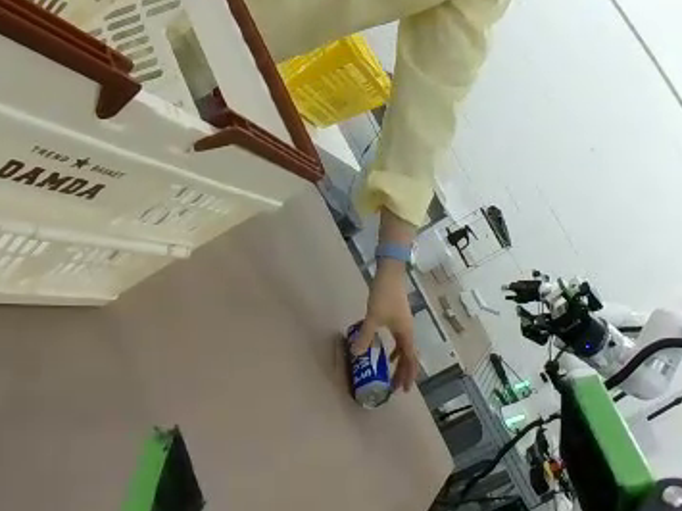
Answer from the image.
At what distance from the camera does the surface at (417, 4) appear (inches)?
36.3 inches

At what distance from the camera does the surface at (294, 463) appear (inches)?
29.9 inches

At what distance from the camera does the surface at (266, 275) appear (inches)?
39.5 inches

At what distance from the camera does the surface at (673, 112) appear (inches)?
141.6 inches

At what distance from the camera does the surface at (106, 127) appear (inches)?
10.9 inches

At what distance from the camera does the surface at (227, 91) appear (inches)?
18.6 inches

